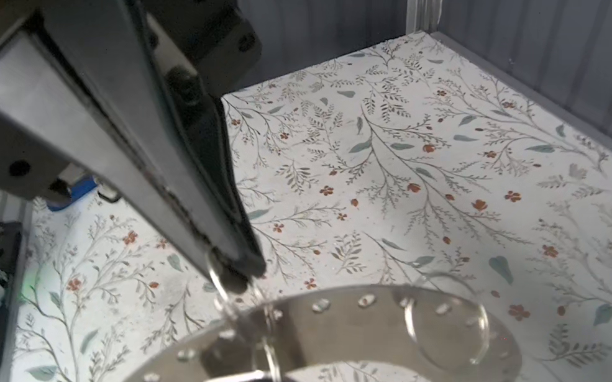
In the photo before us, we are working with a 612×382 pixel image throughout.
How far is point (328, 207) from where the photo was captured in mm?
510

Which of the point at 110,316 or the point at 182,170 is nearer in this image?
the point at 182,170

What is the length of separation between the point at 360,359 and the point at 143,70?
0.088 m

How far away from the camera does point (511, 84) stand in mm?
646

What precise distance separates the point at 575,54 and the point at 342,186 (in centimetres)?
36.2

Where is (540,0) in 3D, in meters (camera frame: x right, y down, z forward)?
(0.329, -0.253, 0.601)

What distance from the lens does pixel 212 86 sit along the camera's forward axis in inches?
6.16

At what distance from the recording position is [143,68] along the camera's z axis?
0.097 meters

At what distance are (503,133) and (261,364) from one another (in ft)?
1.807

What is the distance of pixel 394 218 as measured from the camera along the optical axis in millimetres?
490

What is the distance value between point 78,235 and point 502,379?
523mm

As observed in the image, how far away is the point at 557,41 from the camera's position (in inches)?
23.53

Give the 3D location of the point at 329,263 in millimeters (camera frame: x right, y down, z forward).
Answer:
(23, 71, 455)

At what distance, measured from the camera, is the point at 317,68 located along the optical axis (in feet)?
2.427

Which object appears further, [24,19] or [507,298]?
[507,298]

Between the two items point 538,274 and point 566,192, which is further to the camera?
point 566,192

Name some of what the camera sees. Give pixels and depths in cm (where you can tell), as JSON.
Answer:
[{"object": "keyring", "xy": [220, 291]}, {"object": "key", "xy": [230, 381], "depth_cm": 10.0}]

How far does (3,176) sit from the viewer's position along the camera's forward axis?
129 mm
